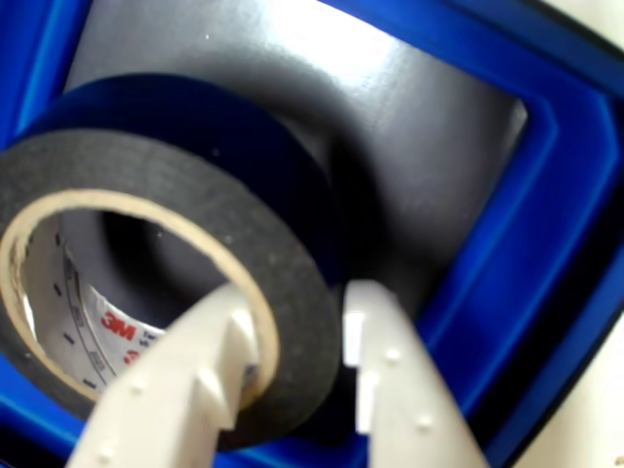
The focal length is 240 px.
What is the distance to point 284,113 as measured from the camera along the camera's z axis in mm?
148

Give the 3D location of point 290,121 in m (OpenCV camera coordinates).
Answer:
(-0.009, -0.070, 0.148)

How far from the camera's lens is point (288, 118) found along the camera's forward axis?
148 mm

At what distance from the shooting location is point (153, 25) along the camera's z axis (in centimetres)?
14.2

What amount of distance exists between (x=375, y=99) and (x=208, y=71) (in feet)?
0.34

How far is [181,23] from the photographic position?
0.14 m

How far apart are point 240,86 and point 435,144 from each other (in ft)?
0.41

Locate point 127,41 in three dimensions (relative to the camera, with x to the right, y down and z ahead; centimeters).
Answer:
(-10.9, -11.8, 14.4)

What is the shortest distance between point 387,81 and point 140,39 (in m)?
0.15

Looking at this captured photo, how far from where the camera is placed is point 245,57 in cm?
14.3

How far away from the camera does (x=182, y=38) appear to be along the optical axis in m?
0.14

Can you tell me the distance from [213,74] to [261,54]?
32mm

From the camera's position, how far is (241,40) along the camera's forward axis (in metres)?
0.14

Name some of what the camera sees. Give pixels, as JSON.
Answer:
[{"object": "black tape roll", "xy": [176, 128]}, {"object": "blue box", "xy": [546, 224]}]

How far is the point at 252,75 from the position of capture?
0.14 metres
